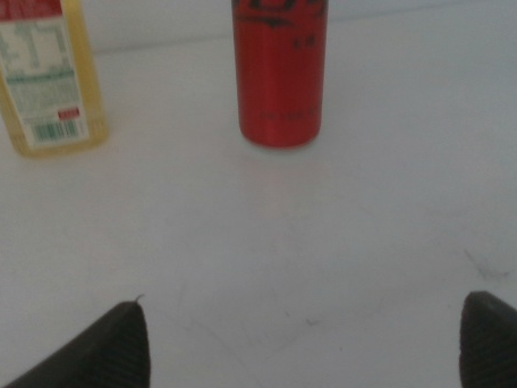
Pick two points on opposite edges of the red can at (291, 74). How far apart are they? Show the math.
Real size: about 5.3 cm
Endpoints: (237, 74), (323, 74)
Size in pixels = 323 - 237 = 86 px
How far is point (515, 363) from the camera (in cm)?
9.3
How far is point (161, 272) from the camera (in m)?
0.256
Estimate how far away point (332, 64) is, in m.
0.479
